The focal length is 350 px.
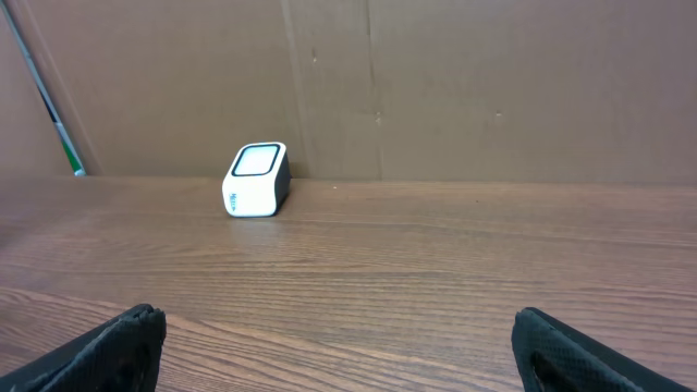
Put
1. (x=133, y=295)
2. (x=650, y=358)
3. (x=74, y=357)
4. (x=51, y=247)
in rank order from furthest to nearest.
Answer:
1. (x=51, y=247)
2. (x=133, y=295)
3. (x=650, y=358)
4. (x=74, y=357)

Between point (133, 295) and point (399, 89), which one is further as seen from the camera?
point (399, 89)

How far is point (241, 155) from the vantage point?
61.7 cm

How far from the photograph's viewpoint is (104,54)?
764mm

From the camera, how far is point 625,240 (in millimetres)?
408

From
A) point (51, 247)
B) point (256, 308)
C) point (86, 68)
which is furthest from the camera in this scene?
point (86, 68)

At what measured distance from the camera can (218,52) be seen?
66.2 centimetres

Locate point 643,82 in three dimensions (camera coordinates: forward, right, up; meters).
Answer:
(0.468, 0.398, 0.150)

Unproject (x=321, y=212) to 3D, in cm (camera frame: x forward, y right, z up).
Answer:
(56.4, -3.7, -2.9)

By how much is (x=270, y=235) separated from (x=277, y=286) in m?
0.12

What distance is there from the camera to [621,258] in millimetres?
380

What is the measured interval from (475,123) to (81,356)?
0.58 metres

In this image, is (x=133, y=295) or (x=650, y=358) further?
(x=133, y=295)

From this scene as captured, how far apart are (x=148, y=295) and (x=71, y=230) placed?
1.052 feet

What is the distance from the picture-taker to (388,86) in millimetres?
584

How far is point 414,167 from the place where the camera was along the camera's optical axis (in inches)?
24.76

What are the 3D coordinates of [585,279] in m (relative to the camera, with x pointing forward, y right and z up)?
(0.359, 0.246, -0.087)

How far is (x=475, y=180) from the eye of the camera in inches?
23.68

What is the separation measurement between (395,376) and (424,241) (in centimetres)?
20.2

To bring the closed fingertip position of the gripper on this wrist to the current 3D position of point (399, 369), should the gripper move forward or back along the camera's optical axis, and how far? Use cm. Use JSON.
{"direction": "forward", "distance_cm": 19.6}

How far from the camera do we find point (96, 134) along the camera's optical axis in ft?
2.91

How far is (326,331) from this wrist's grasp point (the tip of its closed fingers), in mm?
263

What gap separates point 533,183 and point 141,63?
31.34 inches

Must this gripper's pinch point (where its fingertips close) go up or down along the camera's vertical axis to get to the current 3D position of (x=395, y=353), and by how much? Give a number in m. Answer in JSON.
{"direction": "down", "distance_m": 0.103}

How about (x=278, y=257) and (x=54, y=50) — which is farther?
(x=54, y=50)

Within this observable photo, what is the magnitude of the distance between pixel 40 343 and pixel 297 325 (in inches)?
10.80

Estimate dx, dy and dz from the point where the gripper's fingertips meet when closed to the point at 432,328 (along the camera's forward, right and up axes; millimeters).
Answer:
(231, 81, -89)
